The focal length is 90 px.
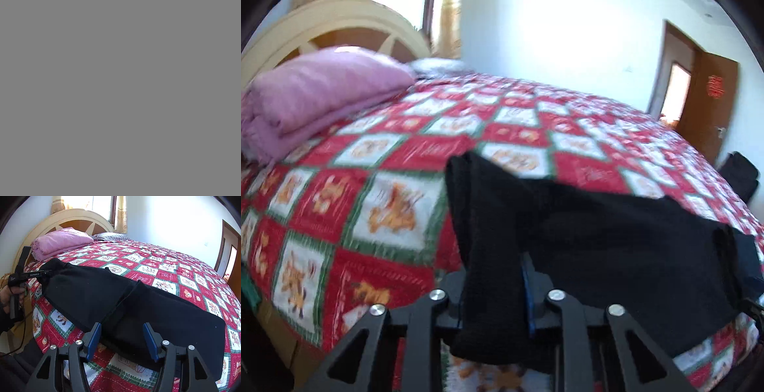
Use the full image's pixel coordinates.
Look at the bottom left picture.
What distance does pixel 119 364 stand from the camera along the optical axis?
109mm

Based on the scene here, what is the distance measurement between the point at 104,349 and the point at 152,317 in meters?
0.089

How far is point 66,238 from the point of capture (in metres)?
0.531

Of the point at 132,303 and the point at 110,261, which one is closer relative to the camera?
the point at 132,303

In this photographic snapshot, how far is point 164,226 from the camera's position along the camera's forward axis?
4.885 feet

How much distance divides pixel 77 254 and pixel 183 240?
7.442 feet

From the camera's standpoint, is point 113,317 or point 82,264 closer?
point 113,317

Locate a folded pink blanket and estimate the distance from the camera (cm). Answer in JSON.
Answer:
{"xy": [60, 239], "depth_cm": 49.1}

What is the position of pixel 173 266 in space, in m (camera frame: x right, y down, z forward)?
(0.279, -0.181, 0.417)

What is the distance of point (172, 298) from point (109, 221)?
206.7 cm

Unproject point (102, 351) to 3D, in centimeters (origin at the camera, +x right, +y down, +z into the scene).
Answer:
(-2.8, 7.8, 12.3)

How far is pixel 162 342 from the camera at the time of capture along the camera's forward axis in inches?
2.81

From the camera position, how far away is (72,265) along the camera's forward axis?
277 millimetres

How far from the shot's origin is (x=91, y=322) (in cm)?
14.3

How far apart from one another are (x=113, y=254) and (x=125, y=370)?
0.488 meters

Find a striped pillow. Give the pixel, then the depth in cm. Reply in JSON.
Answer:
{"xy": [110, 236], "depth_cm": 108.7}

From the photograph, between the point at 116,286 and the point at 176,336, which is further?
the point at 116,286

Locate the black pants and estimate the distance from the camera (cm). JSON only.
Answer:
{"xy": [135, 310], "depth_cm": 15.0}

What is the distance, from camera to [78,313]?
156 millimetres

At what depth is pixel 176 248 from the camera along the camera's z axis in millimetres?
1681

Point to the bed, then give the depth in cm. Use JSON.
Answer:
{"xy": [173, 268], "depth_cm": 38.7}
